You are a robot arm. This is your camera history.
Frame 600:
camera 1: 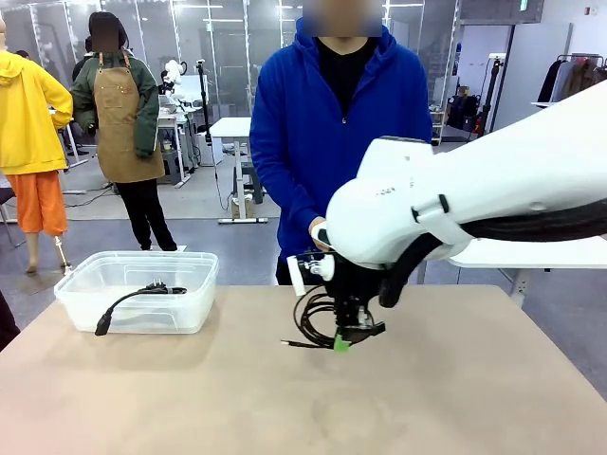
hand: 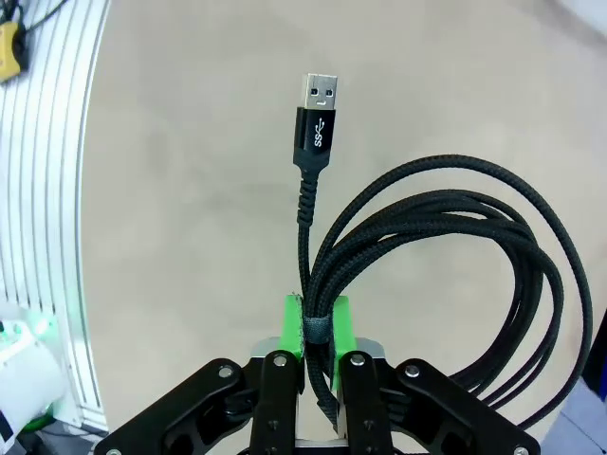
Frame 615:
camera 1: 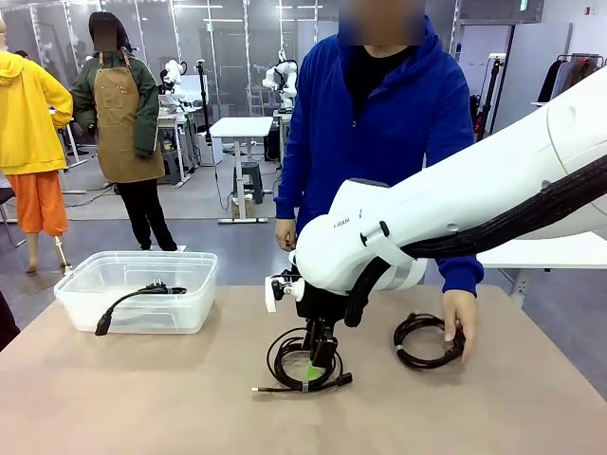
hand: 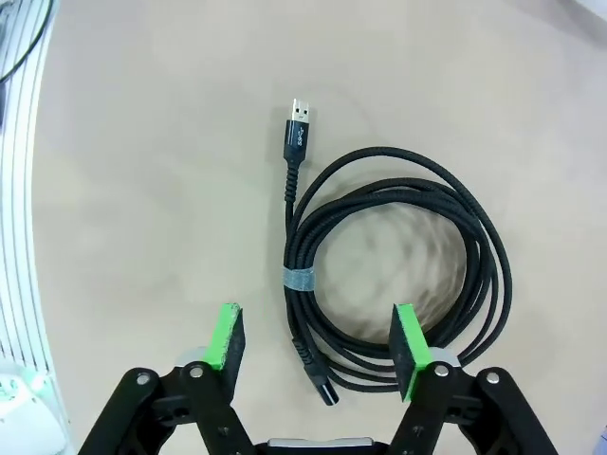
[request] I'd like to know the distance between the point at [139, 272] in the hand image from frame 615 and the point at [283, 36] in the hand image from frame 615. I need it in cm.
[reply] 18.2 cm
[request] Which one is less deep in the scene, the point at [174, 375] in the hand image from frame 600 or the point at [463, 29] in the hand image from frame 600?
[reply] the point at [463, 29] in the hand image from frame 600
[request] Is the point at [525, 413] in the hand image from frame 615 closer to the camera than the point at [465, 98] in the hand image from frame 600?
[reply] yes
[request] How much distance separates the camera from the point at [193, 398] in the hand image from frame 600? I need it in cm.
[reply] 9.1 cm
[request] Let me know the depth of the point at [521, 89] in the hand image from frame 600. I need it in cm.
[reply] 24.8 cm
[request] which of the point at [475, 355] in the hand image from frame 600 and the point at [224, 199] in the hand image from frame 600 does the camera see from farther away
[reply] the point at [475, 355] in the hand image from frame 600
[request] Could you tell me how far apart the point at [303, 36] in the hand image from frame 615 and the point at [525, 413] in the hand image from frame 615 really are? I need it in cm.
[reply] 22.0 cm
